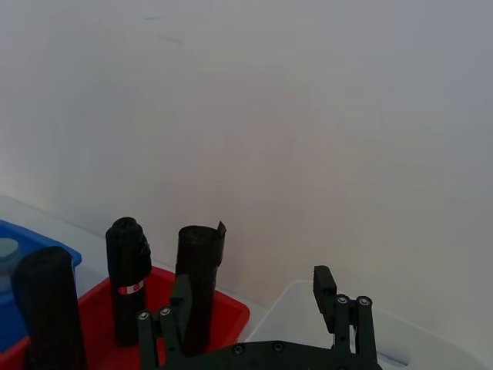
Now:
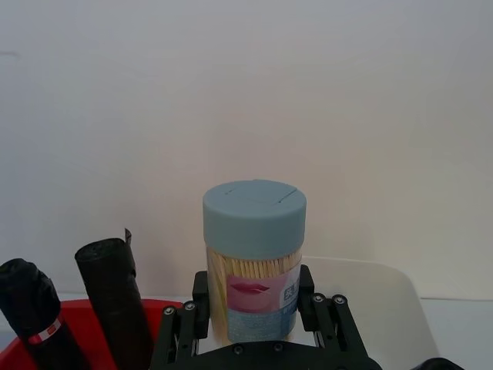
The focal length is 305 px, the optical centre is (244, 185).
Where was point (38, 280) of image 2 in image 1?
[142, 243]
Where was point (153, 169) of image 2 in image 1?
[257, 174]
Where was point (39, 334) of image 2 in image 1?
[127, 288]
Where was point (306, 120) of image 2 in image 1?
[427, 179]
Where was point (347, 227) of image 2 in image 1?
[428, 295]
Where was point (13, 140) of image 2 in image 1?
[146, 111]
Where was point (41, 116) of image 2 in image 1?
[178, 99]
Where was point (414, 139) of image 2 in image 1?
out of view
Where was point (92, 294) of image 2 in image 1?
[178, 271]
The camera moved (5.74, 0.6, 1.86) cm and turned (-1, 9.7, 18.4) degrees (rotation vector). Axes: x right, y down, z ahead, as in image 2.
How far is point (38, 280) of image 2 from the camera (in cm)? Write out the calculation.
Same point in image 1: (142, 243)
Lens distortion: small
With the camera's turn undone = (142, 243) rotated by (1, -9.7, -18.4) degrees = (107, 281)
Disparity in x = 107 − 38 = 69 px
Pixels from centre = 107 − 244 = -137 px
Depth = (focal length × move right − pixels from centre × move ahead) / disparity = (305 × 5.74 − (-137) × 1.86) / 69 = (1750.7 − (-254.82)) / 69 = 2005.52 / 69 = 29.1 cm
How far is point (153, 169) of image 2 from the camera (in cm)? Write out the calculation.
Same point in image 1: (257, 174)
Lens distortion: small
With the camera's turn undone = (257, 174) rotated by (1, -9.7, -18.4) degrees = (201, 173)
Disparity in x = 201 − 153 = 48 px
Pixels from centre = 201 − 244 = -43 px
Depth = (focal length × move right − pixels from centre × move ahead) / disparity = (305 × 5.74 − (-43) × 1.86) / 48 = (1750.7 − (-79.98)) / 48 = 1830.68 / 48 = 38.1 cm
